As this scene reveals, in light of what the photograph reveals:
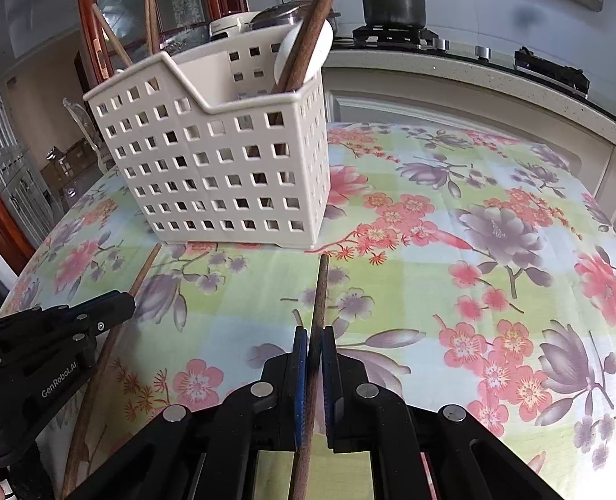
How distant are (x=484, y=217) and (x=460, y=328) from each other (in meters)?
0.12

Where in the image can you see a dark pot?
(395,0)

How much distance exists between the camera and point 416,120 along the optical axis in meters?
0.54

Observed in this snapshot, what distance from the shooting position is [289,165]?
0.487 feet

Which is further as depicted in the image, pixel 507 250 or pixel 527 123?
pixel 527 123

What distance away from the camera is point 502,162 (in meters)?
0.27

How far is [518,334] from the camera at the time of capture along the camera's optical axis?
0.13 meters

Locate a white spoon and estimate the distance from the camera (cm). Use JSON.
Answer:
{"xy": [320, 52], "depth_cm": 12.9}

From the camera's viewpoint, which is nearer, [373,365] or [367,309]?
[373,365]

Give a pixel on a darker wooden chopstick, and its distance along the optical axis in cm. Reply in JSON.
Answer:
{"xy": [321, 286], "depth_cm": 16.2}

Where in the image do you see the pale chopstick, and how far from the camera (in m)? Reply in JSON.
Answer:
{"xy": [143, 272], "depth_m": 0.204}

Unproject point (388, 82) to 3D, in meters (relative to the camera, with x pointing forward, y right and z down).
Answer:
(0.514, 0.173, -0.371)

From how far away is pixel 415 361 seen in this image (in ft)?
0.42

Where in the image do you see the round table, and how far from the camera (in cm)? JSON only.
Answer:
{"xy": [513, 250], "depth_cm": 17.2}

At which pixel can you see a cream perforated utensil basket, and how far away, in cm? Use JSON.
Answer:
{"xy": [221, 164], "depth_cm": 15.4}

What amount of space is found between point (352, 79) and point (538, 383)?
0.66 metres

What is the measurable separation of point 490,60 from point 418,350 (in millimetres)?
678

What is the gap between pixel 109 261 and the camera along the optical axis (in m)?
0.23

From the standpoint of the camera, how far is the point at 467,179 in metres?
0.24

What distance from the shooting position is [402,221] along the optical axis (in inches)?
8.19

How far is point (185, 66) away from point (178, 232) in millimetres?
129

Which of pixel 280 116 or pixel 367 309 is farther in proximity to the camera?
pixel 367 309

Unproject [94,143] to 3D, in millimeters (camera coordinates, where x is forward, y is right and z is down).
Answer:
(1785, -1874, -981)
